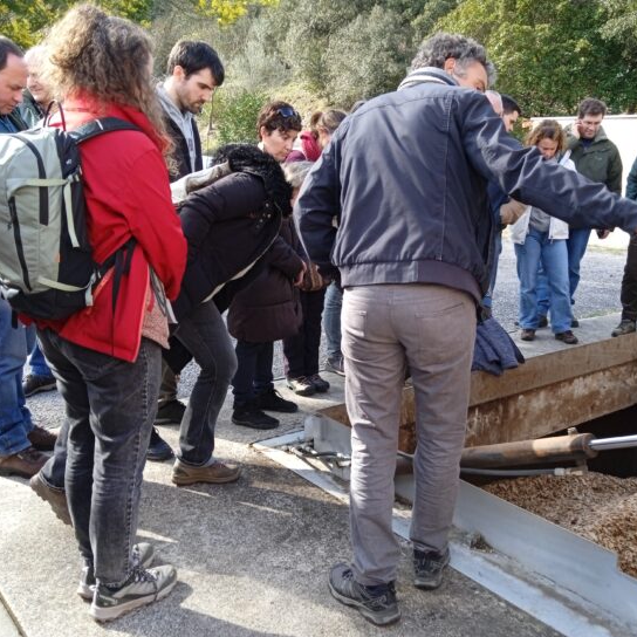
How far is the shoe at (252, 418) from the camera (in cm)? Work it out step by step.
Edge pixels: (232, 413), (279, 423)
Physical size parallel to the image plane ≈ 24.3 cm
Size in the image = √((279 - 232)² + (423 - 413)²) = 48 px
Focal length ≈ 730 px
Depth = focal length · physical size / size in the image = 730 · 24.3 / 48 = 369.6 cm
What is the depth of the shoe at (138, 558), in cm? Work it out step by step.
Edge pixels: (77, 592), (153, 546)
Physical size parallel to the image plane ≈ 28.2 cm
Size in the image = √((153 - 77)² + (592 - 546)²) = 89 px
Depth = focal length · physical size / size in the image = 730 · 28.2 / 89 = 231.3 cm
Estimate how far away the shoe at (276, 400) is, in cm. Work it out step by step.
Edge pixels: (258, 403), (298, 407)
Physical size parallel to the image plane ≈ 22.0 cm
Size in the image = √((298 - 258)² + (407 - 403)²) = 40 px
Depth = focal length · physical size / size in the image = 730 · 22.0 / 40 = 401.5 cm
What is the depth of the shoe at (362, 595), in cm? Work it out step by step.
Edge pixels: (327, 582), (399, 610)
Physical size parallel to the image plane ≈ 24.3 cm
Size in the image = √((399 - 327)² + (610 - 582)²) = 77 px
Depth = focal length · physical size / size in the image = 730 · 24.3 / 77 = 230.4 cm
